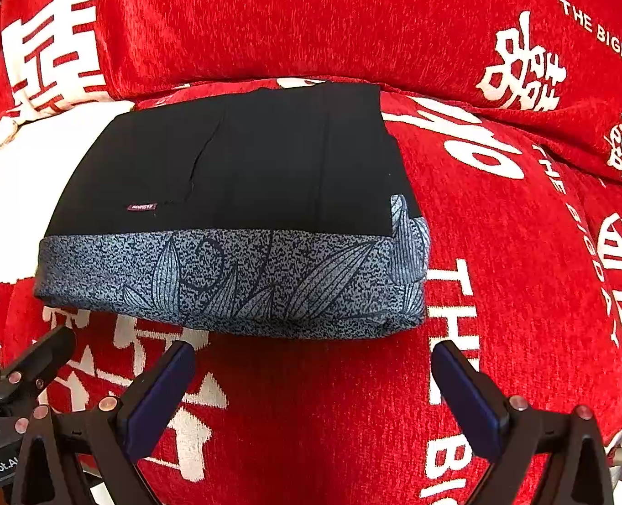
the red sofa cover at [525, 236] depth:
22.1 centimeters
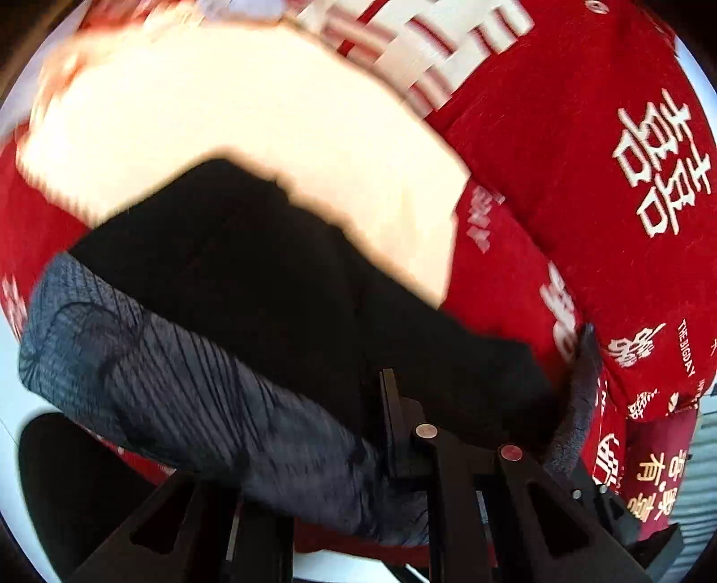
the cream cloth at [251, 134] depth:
21.5 centimeters
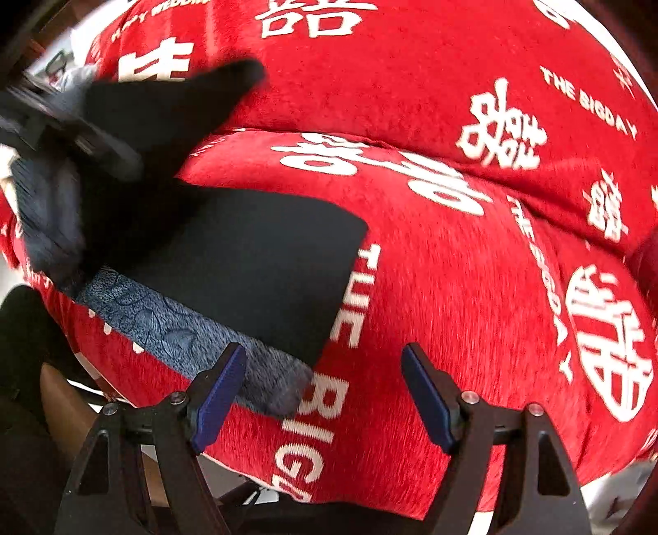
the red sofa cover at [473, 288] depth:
22.5 centimeters
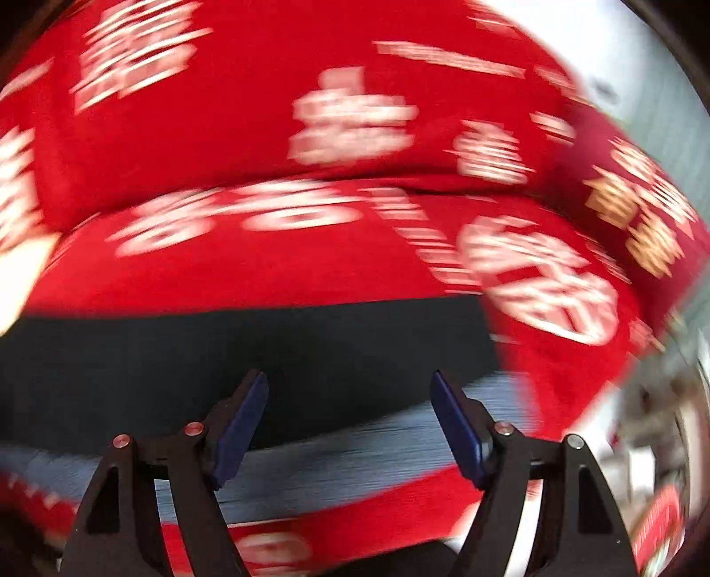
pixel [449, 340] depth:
22.2 centimeters
